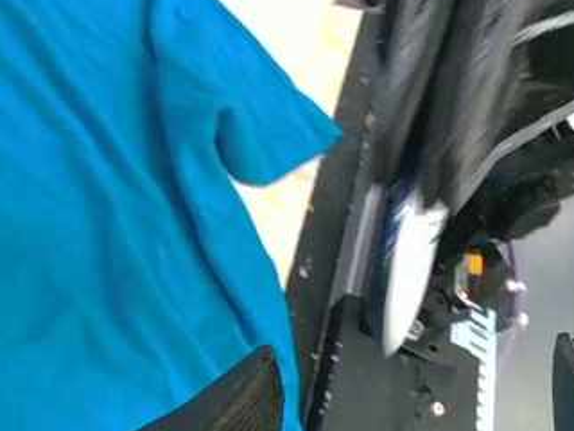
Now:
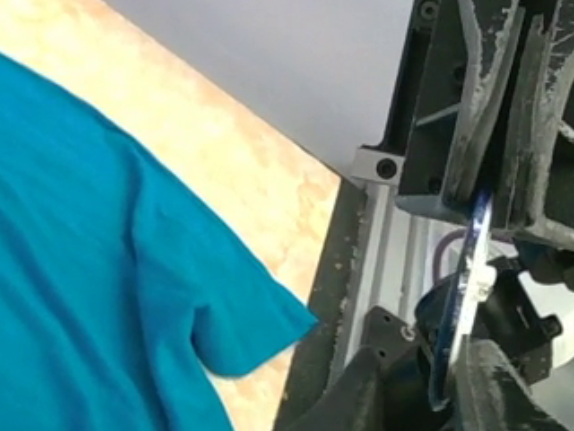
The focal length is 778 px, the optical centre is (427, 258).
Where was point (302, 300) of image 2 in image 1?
[327, 113]
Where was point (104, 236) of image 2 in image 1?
[122, 36]
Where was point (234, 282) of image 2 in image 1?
[257, 90]
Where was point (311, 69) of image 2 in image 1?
out of view
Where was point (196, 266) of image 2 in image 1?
[218, 71]
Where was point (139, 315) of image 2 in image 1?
[161, 118]
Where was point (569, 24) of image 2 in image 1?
moved
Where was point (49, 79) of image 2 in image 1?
out of view
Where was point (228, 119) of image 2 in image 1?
out of view
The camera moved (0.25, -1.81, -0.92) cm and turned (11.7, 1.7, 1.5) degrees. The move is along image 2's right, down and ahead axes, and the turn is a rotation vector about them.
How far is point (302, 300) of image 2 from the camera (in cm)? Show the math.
Match in image 1: (327, 113)
Lens distortion: small
With the camera's turn undone = (327, 113) rotated by (-11.7, -1.7, -1.5) degrees = (304, 276)
Disparity in y = 276 − 300 = -24 px
Pixels from centre = 276 − 258 = 18 px
Depth = (focal length × move down − pixels from centre × move ahead) ÷ disparity = (778 × (-1.81) − 18 × (-0.92)) ÷ (-24) = (-1408.18 − (-16.56)) ÷ (-24) = -1391.62 ÷ (-24) = 58.0 cm
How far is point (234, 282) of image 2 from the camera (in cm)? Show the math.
Match in image 1: (257, 90)
Lens distortion: small
With the camera's turn undone = (257, 90) rotated by (-11.7, -1.7, -1.5) degrees = (234, 256)
Disparity in y = 256 − 282 = -26 px
Pixels from centre = 256 − 258 = -2 px
Depth = (focal length × move down − pixels from centre × move ahead) ÷ disparity = (778 × (-1.81) − (-2) × (-0.92)) ÷ (-26) = (-1408.18 − 1.84) ÷ (-26) = -1410.02 ÷ (-26) = 54.2 cm
